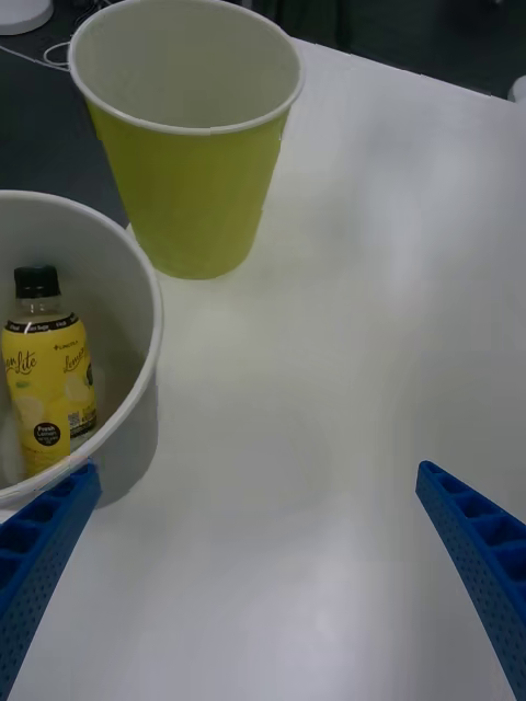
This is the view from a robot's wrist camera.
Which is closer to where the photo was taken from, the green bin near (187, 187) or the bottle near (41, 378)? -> The bottle
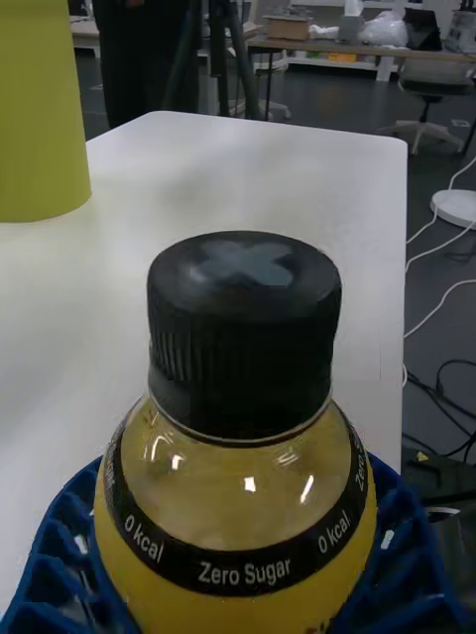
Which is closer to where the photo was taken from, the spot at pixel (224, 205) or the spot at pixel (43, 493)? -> The spot at pixel (43, 493)
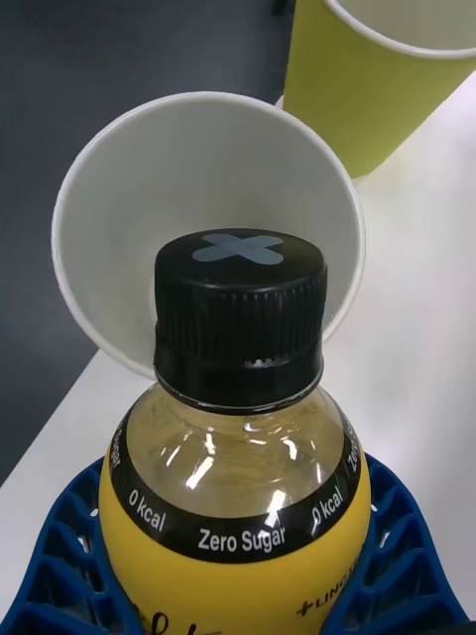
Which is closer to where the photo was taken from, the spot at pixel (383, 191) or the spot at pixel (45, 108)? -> The spot at pixel (383, 191)
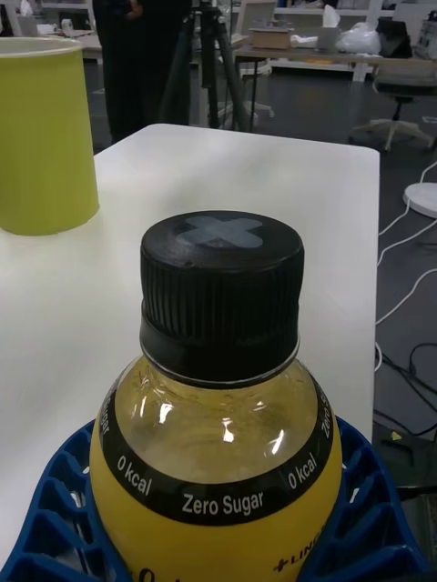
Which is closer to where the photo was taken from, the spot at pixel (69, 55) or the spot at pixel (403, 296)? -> The spot at pixel (69, 55)
